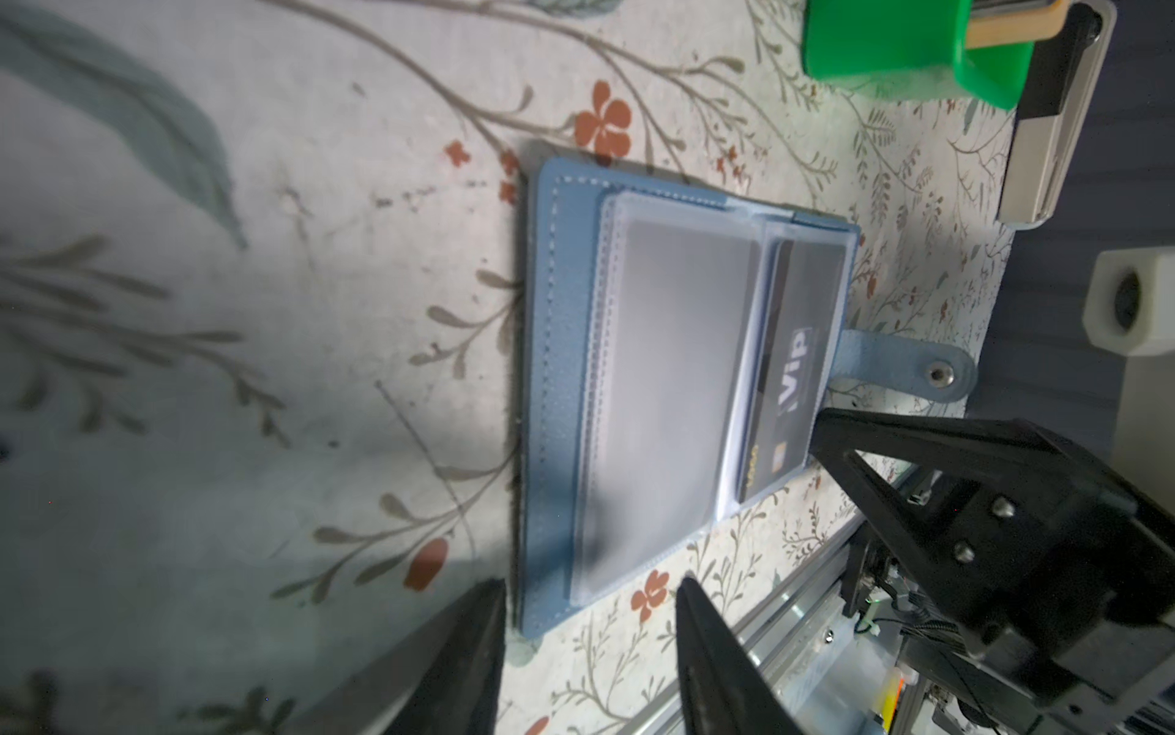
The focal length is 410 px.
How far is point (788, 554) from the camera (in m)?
0.222
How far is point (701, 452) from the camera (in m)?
0.123
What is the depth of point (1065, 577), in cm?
14.2
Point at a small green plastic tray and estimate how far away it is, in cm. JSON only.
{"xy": [887, 49], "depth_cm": 10.8}
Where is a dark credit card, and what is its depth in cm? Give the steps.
Pixel: (805, 284)
Endpoints: (772, 483), (812, 244)
Apparent size = √((812 − 772)² + (483 − 244)²) = 242 px
Actual size ≈ 8.5 cm
Depth = focal length × actual size ÷ apparent size = 410 × 8.5 ÷ 242 = 14.4 cm
